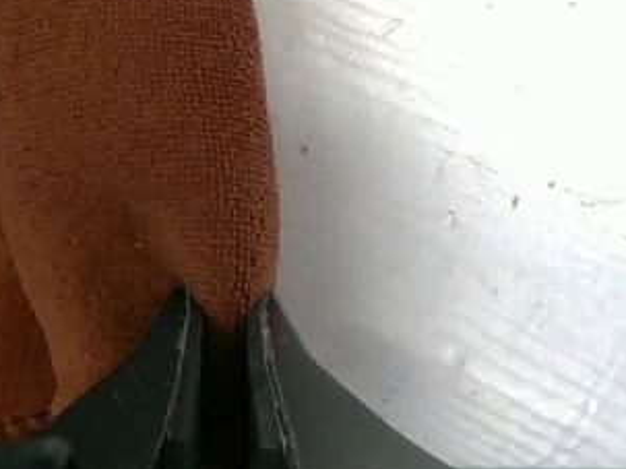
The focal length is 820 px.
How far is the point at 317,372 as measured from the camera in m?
0.10

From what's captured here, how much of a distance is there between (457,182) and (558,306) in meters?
0.03

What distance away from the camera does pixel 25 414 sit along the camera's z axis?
17.0cm

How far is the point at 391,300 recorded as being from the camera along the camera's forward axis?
0.18 metres

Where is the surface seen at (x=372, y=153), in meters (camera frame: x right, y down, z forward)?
(0.013, -0.017, 0.178)

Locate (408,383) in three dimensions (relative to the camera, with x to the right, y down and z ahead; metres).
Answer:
(0.021, 0.033, 0.185)

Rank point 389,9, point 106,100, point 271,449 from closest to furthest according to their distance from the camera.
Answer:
point 271,449, point 106,100, point 389,9

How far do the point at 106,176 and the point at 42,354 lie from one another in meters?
0.05

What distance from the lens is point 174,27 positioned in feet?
0.45

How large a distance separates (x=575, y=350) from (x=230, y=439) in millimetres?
86

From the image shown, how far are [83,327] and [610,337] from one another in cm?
11.1

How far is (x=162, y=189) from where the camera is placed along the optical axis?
135 mm

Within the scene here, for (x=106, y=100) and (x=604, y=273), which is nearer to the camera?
(x=106, y=100)

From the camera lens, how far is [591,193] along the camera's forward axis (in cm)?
17.7

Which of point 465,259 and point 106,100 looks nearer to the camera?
point 106,100

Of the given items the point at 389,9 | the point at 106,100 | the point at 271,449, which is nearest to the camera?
the point at 271,449

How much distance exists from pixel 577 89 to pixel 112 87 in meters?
0.10

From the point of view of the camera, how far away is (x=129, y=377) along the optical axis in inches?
3.91

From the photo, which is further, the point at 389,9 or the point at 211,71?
the point at 389,9

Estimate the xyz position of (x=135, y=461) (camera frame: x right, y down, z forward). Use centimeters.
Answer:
(-1.6, 2.1, 7.3)

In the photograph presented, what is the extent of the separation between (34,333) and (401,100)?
0.09 metres

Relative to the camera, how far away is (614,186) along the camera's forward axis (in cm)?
17.6

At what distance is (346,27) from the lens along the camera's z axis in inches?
6.85
